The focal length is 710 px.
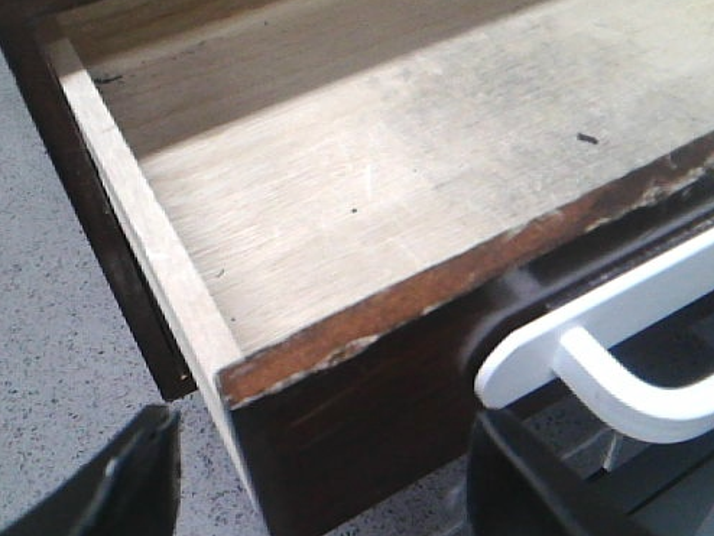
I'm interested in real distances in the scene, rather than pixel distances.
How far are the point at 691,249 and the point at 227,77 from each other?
8.54 inches

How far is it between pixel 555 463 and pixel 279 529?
0.309 feet

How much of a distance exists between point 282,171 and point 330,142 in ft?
0.09

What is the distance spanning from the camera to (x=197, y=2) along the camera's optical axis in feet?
1.05

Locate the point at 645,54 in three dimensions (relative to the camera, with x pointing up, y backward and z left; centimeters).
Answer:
(9.7, -33.1, -13.1)

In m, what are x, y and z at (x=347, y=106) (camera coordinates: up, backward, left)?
(0.072, -0.313, 0.004)

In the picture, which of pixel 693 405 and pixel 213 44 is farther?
pixel 213 44

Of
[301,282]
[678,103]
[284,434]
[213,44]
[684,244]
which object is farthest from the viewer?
[213,44]

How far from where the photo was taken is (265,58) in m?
0.33

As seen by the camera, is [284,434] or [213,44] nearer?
[284,434]

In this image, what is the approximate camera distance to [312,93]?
0.32 m

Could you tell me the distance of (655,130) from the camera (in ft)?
0.97

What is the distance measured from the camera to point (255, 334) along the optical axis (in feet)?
0.76

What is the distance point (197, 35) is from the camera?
0.33 metres

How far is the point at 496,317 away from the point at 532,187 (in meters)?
0.13

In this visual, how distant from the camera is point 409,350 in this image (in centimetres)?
14.8

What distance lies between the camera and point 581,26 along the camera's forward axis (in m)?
0.35
